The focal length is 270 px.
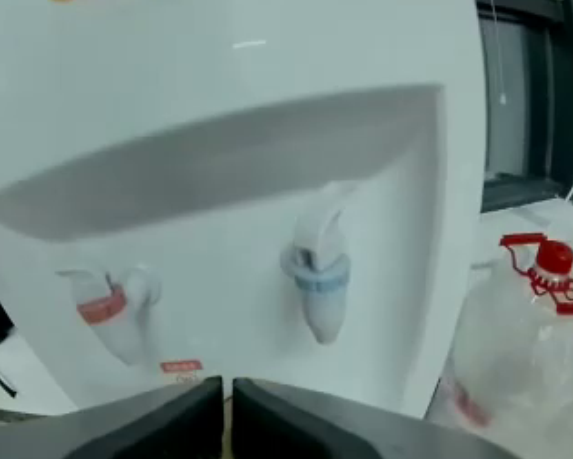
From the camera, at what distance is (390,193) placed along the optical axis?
148 millimetres

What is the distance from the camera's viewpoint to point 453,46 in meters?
0.106

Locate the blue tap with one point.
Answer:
(321, 283)

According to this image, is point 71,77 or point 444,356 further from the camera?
point 444,356

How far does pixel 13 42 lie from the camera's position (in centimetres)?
7.6

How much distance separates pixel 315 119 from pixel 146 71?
0.239ft

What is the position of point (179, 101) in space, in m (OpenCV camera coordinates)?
(-0.041, -0.052, 0.098)

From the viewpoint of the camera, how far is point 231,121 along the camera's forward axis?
0.107m

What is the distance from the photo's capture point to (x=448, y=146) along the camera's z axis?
4.97 inches

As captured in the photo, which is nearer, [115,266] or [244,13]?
[244,13]

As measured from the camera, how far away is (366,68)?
0.103m

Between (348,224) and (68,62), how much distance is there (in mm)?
159

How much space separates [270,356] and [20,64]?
229 mm

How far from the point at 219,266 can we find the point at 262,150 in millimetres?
71

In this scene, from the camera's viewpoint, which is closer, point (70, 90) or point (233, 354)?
point (70, 90)

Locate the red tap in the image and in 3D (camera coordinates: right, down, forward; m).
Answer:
(102,306), at (-0.083, 0.036, 0.105)

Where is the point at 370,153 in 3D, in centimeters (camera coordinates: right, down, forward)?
(4.2, -3.7, 13.5)

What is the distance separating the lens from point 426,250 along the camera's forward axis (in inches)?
6.08

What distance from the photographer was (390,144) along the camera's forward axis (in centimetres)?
13.2
